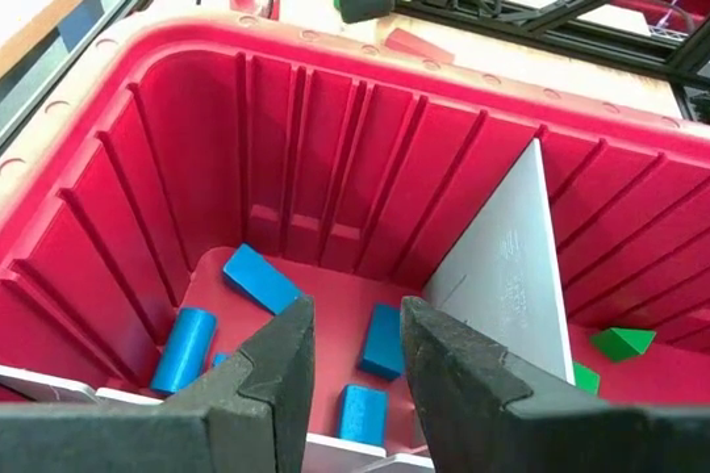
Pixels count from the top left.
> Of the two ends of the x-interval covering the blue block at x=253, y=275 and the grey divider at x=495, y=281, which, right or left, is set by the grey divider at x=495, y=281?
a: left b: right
b: right
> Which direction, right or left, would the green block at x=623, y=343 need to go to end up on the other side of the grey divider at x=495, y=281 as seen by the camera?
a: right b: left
b: left
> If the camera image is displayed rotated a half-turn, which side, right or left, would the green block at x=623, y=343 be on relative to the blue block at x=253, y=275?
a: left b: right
a: left
